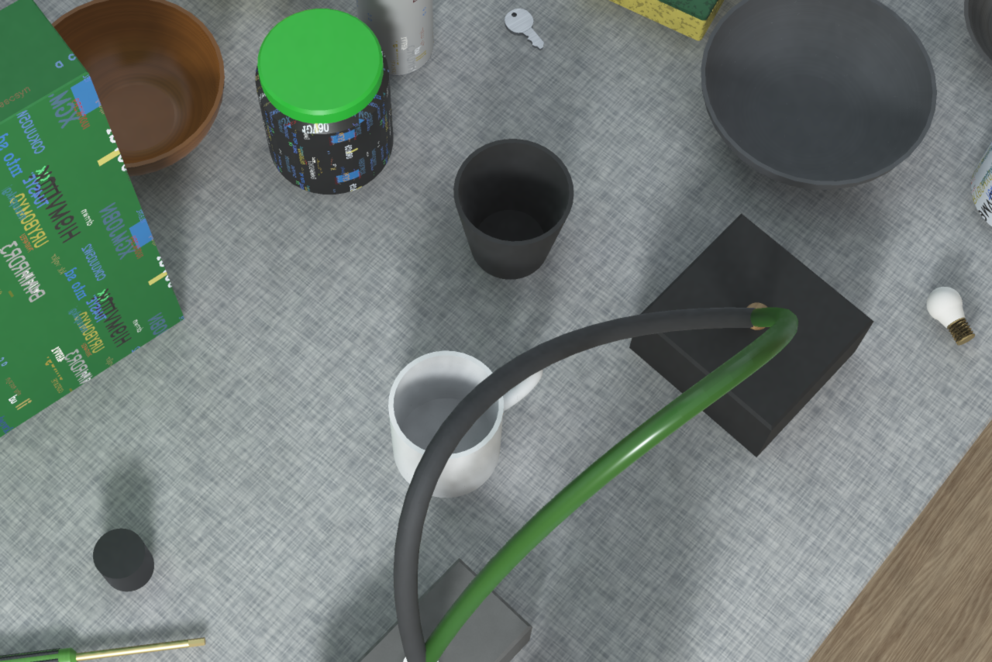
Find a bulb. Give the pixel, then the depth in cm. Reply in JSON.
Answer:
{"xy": [949, 313], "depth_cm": 105.9}

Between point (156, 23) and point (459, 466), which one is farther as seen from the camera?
point (156, 23)

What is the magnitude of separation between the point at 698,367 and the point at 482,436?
0.485 ft

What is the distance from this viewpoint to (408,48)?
110.8 centimetres

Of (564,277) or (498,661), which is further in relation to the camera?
(564,277)

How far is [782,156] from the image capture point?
1.119 metres

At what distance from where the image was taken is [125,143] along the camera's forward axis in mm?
1110

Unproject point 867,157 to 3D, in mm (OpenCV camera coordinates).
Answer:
(261, -121, 1112)

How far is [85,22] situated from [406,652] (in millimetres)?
506

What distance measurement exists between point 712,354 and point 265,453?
0.295 m

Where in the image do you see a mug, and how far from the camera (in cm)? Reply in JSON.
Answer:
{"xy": [430, 406], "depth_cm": 104.0}

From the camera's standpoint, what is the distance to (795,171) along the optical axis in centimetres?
110.9

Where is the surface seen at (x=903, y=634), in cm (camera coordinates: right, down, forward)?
(45.7, 34.0, 177.9)

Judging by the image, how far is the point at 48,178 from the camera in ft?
2.728

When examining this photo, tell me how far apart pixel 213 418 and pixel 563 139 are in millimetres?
315

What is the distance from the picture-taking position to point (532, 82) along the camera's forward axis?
1.143 m

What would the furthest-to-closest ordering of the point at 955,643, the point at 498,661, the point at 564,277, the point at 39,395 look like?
the point at 955,643
the point at 564,277
the point at 39,395
the point at 498,661

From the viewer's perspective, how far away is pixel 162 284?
3.294 feet

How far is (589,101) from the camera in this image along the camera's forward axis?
1.138m
